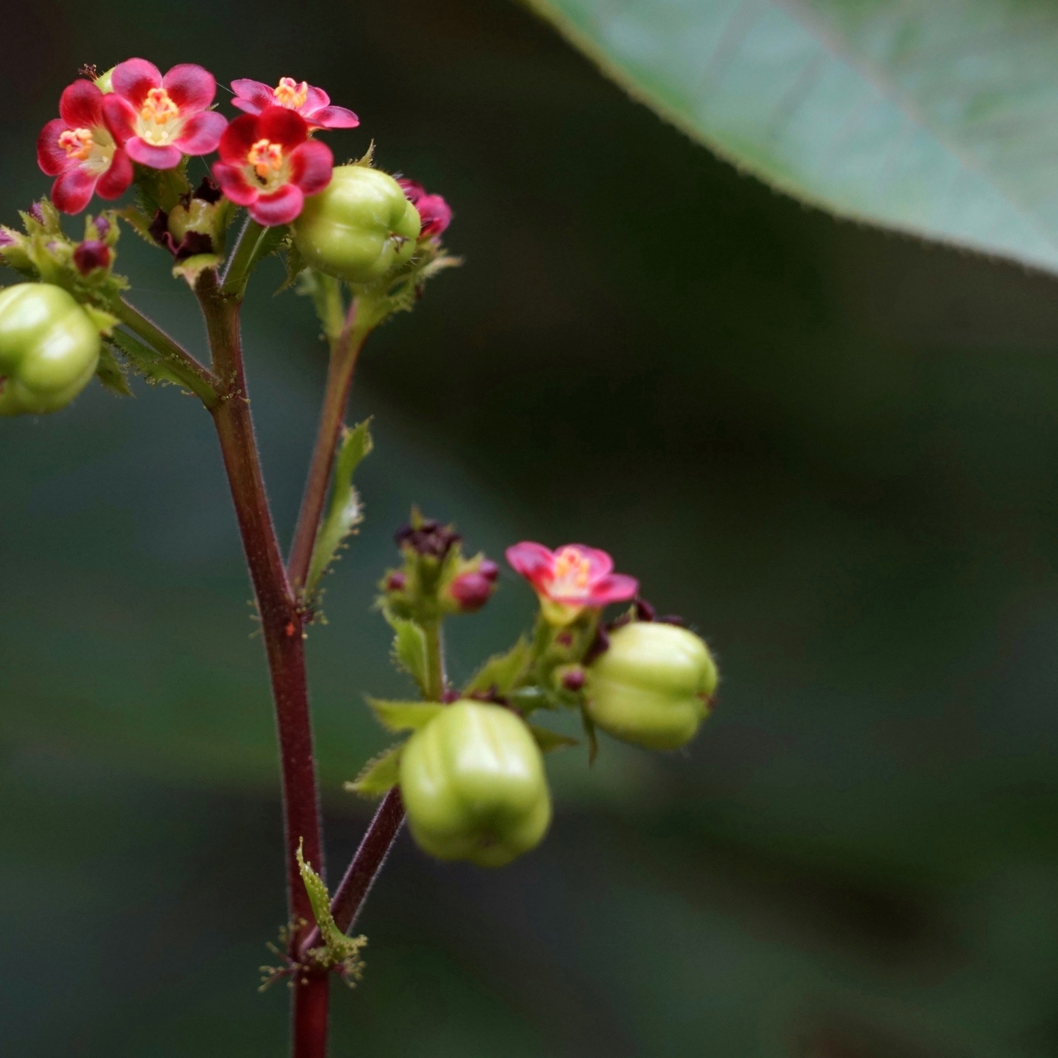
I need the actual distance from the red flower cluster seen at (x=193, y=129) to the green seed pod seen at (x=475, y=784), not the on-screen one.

2.0 in

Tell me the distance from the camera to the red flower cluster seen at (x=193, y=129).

7.1 in

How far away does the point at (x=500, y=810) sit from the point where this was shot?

6.5 in

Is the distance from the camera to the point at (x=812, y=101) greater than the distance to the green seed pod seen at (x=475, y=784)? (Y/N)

Y

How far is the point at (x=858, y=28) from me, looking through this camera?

8.9 in

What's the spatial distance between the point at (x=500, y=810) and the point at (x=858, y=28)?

3.6 in

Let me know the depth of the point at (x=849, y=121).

8.6 in

